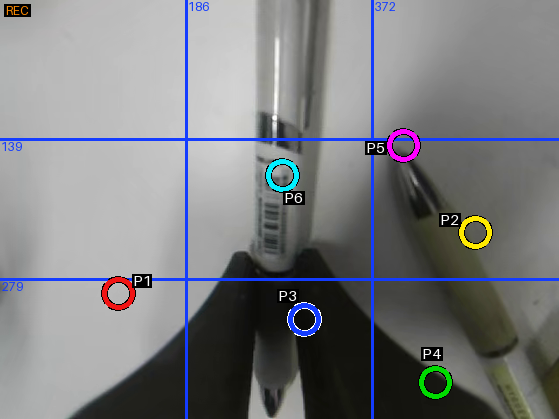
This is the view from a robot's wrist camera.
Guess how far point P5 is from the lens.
That's 11.0 centimetres.

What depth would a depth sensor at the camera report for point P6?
10.1 centimetres, roughly.

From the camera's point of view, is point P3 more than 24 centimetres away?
No

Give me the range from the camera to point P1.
I'd estimate 14.4 centimetres.

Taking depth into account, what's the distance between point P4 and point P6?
Roughly 5.5 centimetres.

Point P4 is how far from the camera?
About 6.3 centimetres from the camera.

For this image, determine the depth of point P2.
Roughly 11.5 centimetres from the viewpoint.

